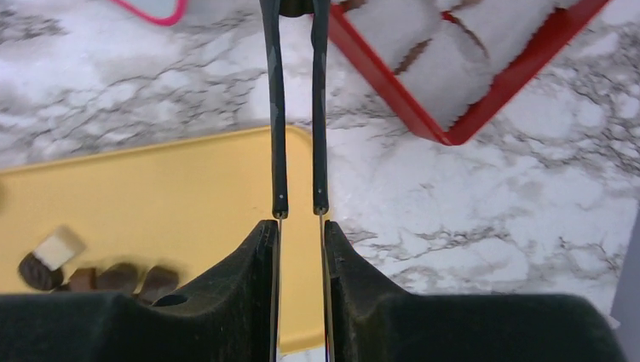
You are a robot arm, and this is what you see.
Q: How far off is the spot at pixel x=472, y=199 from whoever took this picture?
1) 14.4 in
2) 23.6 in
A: 1
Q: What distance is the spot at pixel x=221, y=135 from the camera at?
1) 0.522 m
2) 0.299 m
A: 2
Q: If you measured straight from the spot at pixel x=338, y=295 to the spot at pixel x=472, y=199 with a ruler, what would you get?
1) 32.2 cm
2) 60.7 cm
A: 1
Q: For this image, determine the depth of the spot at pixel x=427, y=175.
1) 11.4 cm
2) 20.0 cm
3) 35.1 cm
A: 3
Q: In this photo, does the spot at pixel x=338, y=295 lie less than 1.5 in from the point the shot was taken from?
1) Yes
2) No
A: 2
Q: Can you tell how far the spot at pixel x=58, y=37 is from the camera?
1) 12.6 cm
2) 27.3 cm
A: 2
